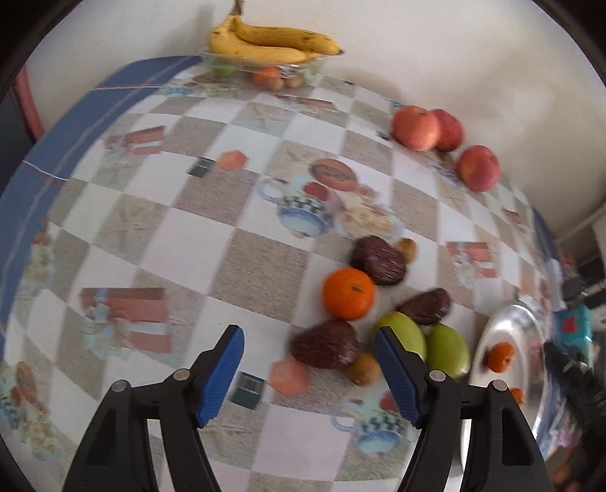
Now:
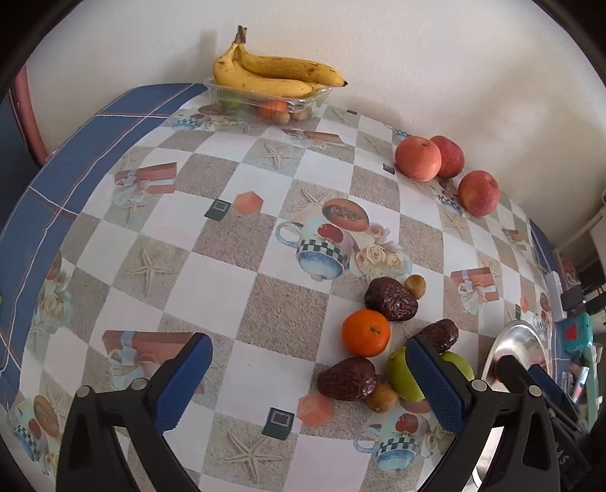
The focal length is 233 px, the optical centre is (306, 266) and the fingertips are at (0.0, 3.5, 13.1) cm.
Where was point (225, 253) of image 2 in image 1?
[204, 208]
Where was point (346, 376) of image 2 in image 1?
[322, 338]
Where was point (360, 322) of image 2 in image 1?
[341, 279]
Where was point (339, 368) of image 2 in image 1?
[315, 331]
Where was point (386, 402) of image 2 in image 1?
[369, 373]
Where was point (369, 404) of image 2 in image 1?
[349, 374]
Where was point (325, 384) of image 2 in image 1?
[298, 347]
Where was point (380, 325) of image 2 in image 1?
[363, 284]
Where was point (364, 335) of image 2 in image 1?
[345, 294]
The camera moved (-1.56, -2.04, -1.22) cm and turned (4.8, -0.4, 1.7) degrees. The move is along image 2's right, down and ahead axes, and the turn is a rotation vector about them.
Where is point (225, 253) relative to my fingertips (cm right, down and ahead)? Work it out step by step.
Same point in image 1: (204, 208)
Lens distortion: too large to triangulate
Depth by eye ≈ 20.0 cm
Right of the camera ≈ -7.3 cm
Down from the camera ≈ -1.2 cm
From the fingertips = (right, down, depth) − fingertips = (-7.3, -1.2, 20.0) − (0.0, 3.5, 13.1) = (-7.3, -4.7, 6.9) cm
Would closing now pinch that exact spot? no
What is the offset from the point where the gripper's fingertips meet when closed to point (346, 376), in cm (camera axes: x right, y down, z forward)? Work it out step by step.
Same point in image 1: (322, 338)
Lens distortion: too large to triangulate
Depth by eye ≈ 15.0 cm
Right of the camera ≈ 2.8 cm
Down from the camera ≈ 7.7 cm
From the fingertips = (right, down, depth) − fingertips = (2.8, 7.7, 15.0) − (0.0, 3.5, 13.1) = (2.8, 4.2, 1.9) cm
Would closing now pinch that exact spot? no
